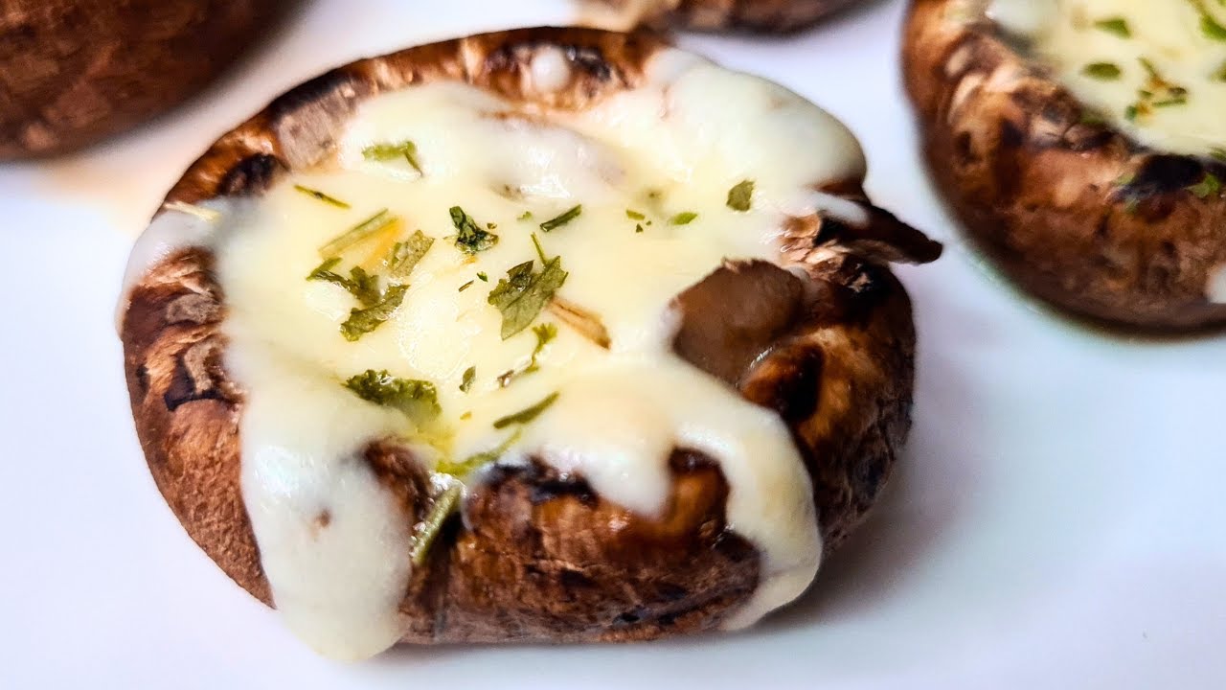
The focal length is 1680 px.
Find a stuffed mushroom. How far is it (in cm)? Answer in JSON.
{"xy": [524, 348], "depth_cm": 11.1}
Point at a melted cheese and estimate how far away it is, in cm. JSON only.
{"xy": [459, 329], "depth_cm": 11.2}
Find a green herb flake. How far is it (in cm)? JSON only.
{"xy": [526, 292], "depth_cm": 11.2}
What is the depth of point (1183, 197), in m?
0.125
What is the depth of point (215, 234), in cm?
11.8
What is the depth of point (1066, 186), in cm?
12.9
